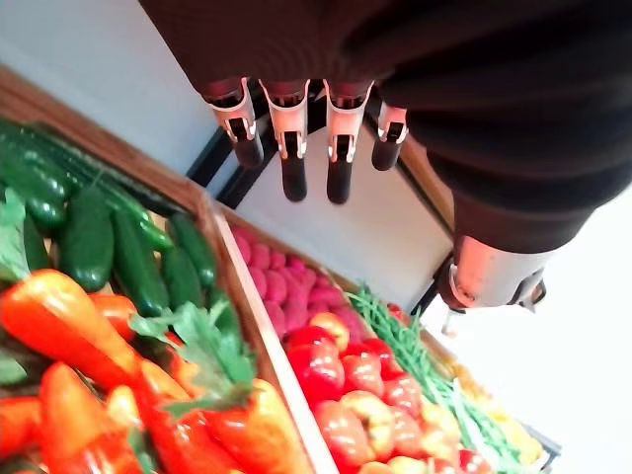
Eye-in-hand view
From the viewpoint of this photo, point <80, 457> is 10.0 centimeters away.
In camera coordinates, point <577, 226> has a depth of 10.9 centimeters.
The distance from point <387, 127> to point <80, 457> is 20.4 centimeters.
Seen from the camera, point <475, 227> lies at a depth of 12.9 centimeters.
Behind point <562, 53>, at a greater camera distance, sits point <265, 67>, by 2.8 centimeters.
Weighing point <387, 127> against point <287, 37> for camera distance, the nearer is point <287, 37>.
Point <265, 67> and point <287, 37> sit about 1.2 centimeters from each other.
